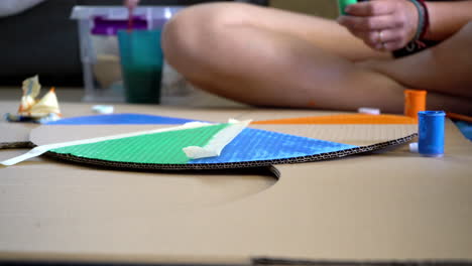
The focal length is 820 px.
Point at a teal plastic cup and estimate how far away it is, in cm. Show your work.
Position in the image: (141, 64)
Endpoints: (138, 30), (144, 103)
Span in the image = sqrt((144 - 138)^2 + (103 - 30)^2) = 73 px
Actual span ≈ 13.7 cm
Distance = focal length * actual span / span in the image = 820 * 13.7 / 73 = 153.9 cm
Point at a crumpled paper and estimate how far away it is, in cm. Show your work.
Position in the image: (35, 105)
Endpoints: (5, 116), (56, 97)
Span in the image = sqrt((56 - 5)^2 + (116 - 97)^2) = 54 px
Actual span ≈ 8.1 cm
Distance = focal length * actual span / span in the image = 820 * 8.1 / 54 = 123.0 cm
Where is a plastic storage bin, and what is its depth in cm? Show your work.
Position in the image: (107, 44)
Endpoints: (83, 99), (140, 6)
Span in the image = sqrt((140 - 83)^2 + (99 - 6)^2) = 109 px
Actual span ≈ 22.2 cm
Distance = focal length * actual span / span in the image = 820 * 22.2 / 109 = 167.0 cm
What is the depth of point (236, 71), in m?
1.271
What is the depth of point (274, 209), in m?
0.778
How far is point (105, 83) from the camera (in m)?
1.690
